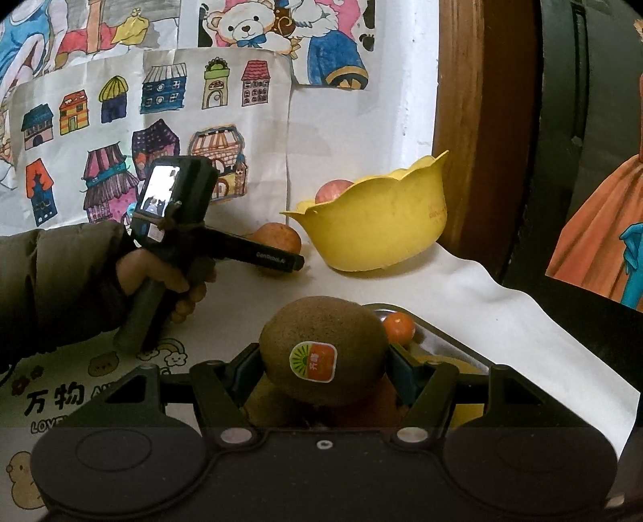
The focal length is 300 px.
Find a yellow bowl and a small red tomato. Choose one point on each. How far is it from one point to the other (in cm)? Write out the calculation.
Yellow bowl: at (385, 220), depth: about 28.9 cm
Small red tomato: at (398, 325), depth: about 27.2 cm
Difference across the image: about 10.1 cm
Depth difference = 28.9 - 27.2 = 1.7 cm
Straight-line distance = sqrt(difference across the image^2 + depth difference^2) = sqrt(10.1^2 + 1.7^2) = 10.2 cm
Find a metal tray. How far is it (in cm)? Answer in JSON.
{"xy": [429, 339], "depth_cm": 27.5}
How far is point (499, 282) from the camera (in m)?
0.623
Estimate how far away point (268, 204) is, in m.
0.411
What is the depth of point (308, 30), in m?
0.306
